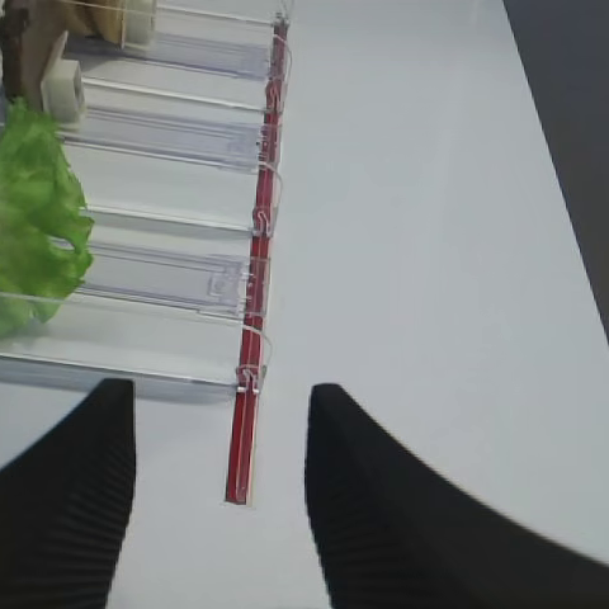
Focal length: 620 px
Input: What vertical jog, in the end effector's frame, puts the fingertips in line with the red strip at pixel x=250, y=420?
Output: The red strip at pixel x=250, y=420 is 10.6 cm down.
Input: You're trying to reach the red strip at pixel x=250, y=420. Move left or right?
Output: Right, judging by the image.
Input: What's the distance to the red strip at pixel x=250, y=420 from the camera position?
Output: 30.4 cm, roughly.
